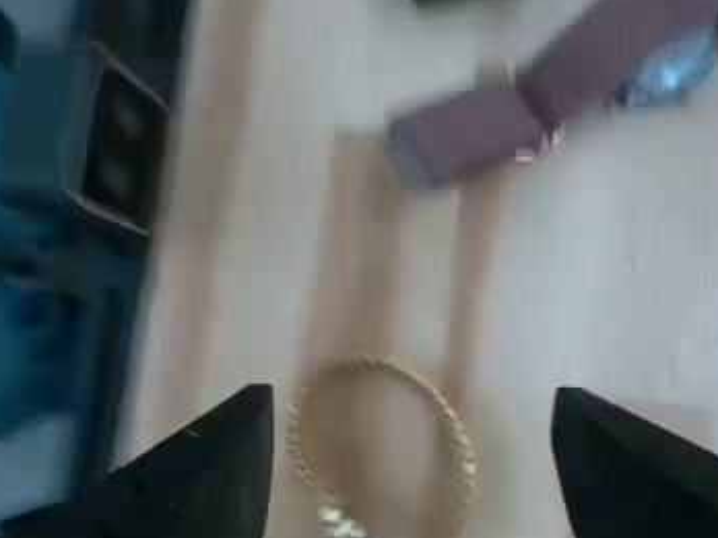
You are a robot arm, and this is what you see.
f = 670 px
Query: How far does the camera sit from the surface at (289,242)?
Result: approx. 0.210 m
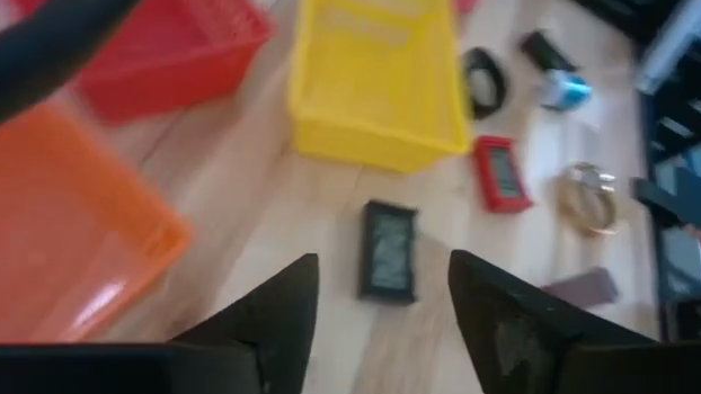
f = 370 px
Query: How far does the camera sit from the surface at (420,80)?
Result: approx. 0.294 m
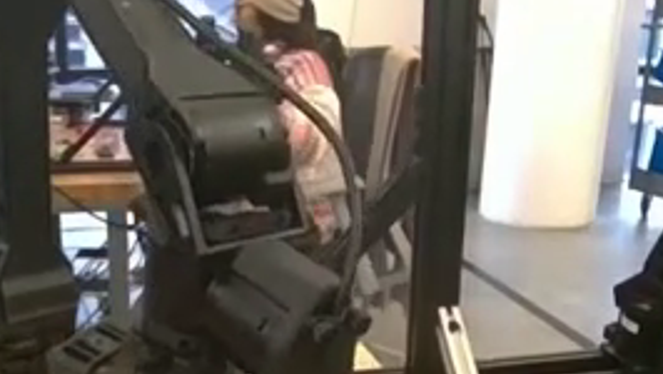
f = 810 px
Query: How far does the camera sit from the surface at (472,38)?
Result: approx. 0.674 m
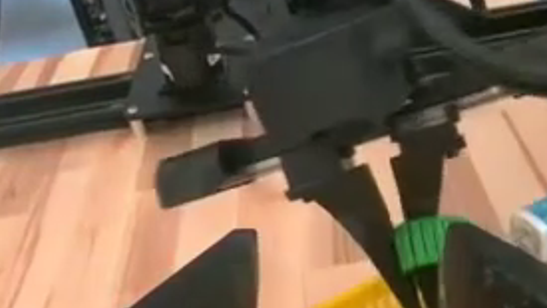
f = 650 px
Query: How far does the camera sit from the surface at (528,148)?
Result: approx. 0.478 m
